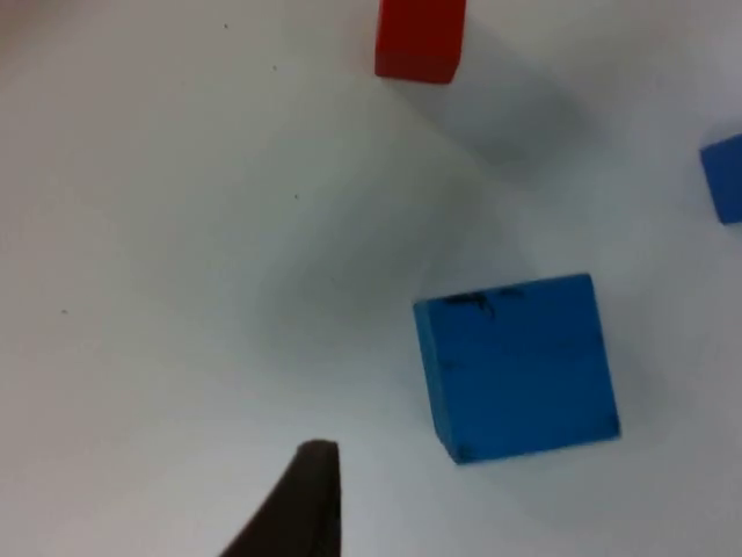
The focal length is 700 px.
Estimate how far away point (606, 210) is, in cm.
26.1
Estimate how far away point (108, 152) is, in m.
0.25
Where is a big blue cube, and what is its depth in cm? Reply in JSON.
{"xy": [518, 366], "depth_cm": 20.7}
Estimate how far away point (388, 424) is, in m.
0.25
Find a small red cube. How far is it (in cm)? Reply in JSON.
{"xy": [420, 40], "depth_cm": 23.2}
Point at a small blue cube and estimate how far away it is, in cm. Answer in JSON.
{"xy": [725, 176], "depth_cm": 24.9}
